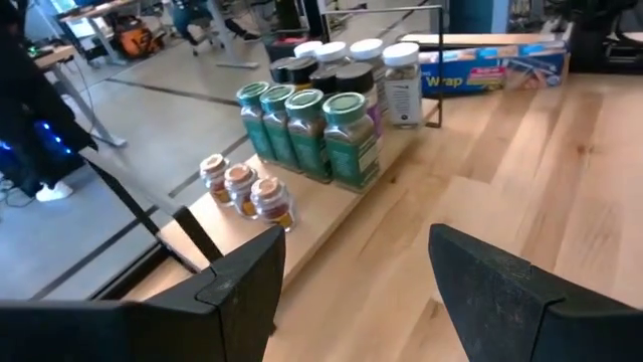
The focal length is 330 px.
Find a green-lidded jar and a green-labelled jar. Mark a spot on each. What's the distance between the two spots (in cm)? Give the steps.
Green-lidded jar: at (306, 125), depth: about 36.1 cm
Green-labelled jar: at (248, 95), depth: about 40.8 cm
Offset across the image: about 8.9 cm
Depth offset = 40.8 - 36.1 = 4.7 cm
Straight-line distance = sqrt(offset across the image^2 + depth offset^2) = sqrt(8.9^2 + 4.7^2) = 10.1 cm
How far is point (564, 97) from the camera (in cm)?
51.2
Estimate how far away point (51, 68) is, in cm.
250.6
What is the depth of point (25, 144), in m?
2.289
